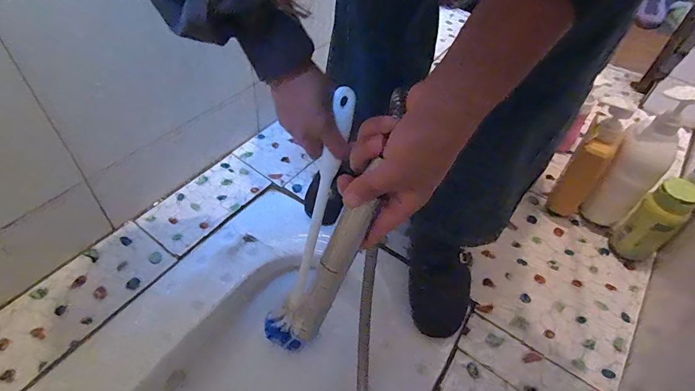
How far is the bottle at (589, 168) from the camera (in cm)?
65.4
